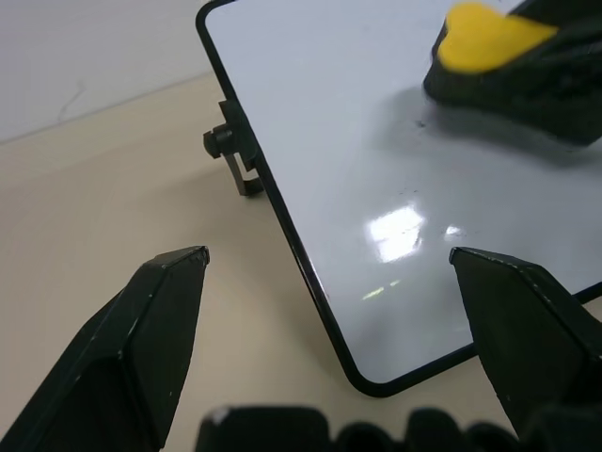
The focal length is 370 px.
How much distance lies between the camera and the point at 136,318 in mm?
64

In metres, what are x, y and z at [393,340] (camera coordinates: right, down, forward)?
(0.035, 0.042, 0.140)

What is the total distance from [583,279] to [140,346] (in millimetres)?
161

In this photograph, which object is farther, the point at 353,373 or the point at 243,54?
the point at 243,54

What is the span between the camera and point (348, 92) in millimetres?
168

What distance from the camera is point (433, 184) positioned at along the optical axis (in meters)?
0.156

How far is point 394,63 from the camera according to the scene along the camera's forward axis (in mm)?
173

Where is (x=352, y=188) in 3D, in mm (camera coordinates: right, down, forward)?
(22, -18, 156)

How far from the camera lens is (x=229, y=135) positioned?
0.526ft

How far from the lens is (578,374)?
61 millimetres

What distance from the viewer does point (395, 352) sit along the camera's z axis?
13.9 centimetres

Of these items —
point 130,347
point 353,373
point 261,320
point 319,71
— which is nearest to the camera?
point 130,347

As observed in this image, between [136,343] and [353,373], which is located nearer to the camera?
[136,343]

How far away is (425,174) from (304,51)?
0.267 feet

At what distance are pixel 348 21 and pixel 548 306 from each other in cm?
16.2

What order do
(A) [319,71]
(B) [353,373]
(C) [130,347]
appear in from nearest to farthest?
(C) [130,347]
(B) [353,373]
(A) [319,71]

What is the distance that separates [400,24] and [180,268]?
16.4 cm

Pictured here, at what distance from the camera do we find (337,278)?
0.146 m

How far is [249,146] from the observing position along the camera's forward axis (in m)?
0.159

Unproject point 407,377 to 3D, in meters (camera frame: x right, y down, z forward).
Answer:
(0.040, 0.054, 0.138)

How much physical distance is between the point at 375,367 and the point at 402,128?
3.98 inches

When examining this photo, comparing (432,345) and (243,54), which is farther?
(243,54)
